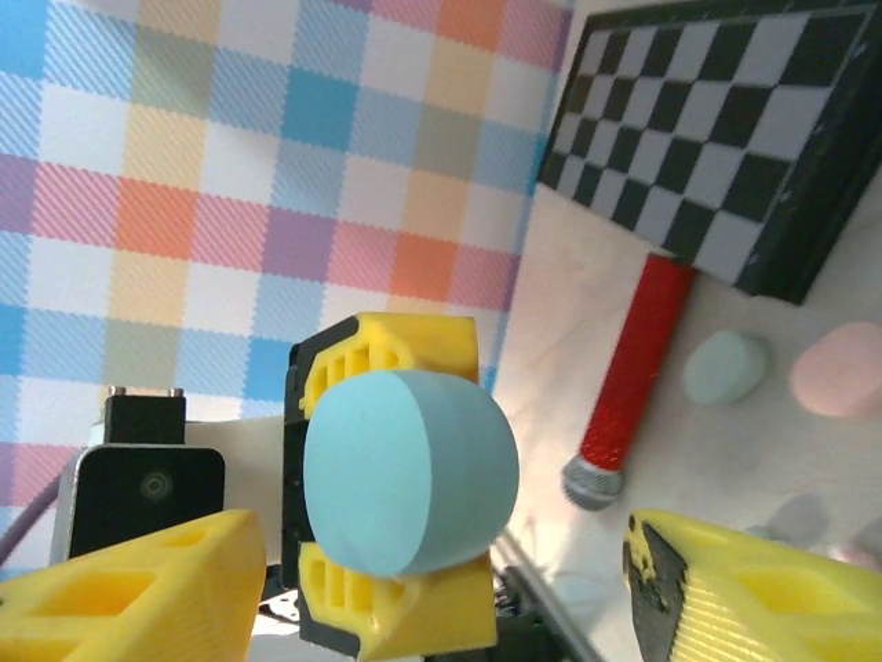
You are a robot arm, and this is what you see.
the teal case at (726, 366) - width (metres): 0.062
farther from viewpoint the teal case at (726, 366) vs the pink case at (838, 370): teal case
